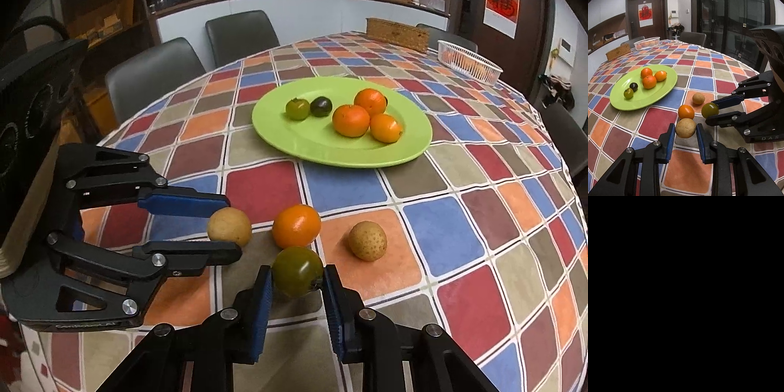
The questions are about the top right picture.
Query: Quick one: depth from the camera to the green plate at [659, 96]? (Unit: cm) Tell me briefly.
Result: Estimated at 20.1cm.
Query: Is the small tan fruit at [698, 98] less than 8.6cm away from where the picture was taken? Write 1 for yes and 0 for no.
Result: 0
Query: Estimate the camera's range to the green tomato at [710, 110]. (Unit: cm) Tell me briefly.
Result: The camera is 14.0cm from the green tomato at [710, 110].
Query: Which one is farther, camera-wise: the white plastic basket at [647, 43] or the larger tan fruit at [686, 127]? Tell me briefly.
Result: Farther: the white plastic basket
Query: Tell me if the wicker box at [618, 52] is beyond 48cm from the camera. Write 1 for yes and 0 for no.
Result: 1
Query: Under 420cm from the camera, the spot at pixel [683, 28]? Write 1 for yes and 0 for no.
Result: 1
